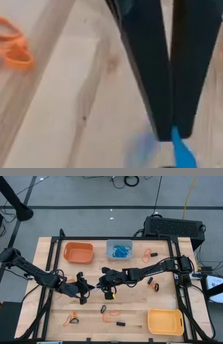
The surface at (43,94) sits 29.8 centimeters from the camera.
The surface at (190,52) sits 10.4 centimeters from the camera.
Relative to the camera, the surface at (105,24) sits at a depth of 34.7 centimeters.
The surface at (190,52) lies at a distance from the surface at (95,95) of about 19.4 centimeters.
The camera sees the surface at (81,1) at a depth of 37.0 centimeters.
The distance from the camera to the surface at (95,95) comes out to 29.4 centimeters.
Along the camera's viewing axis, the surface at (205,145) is 25.8 centimeters out.
